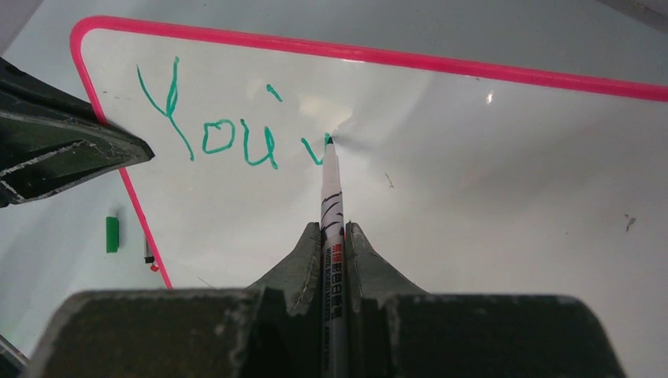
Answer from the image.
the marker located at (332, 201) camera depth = 14.3 cm
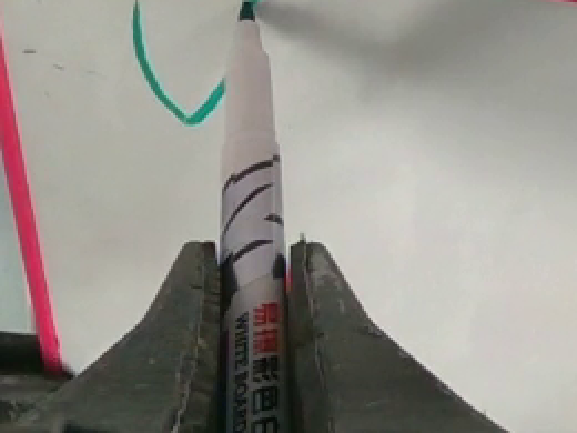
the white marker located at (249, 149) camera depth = 15.5 cm
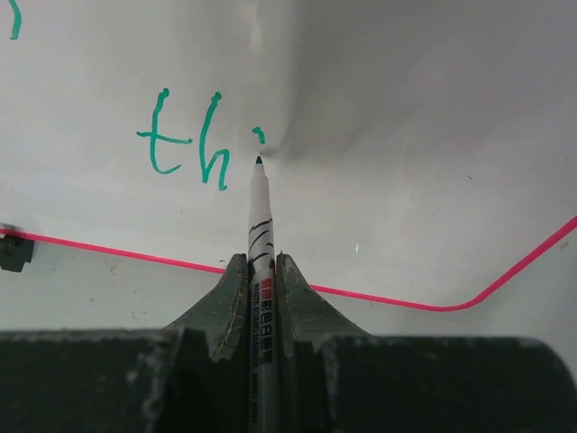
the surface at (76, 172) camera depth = 20.1 cm
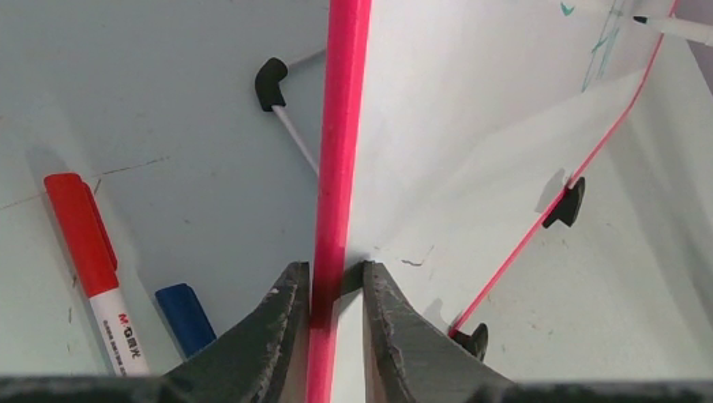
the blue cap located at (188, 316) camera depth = 20.3 cm
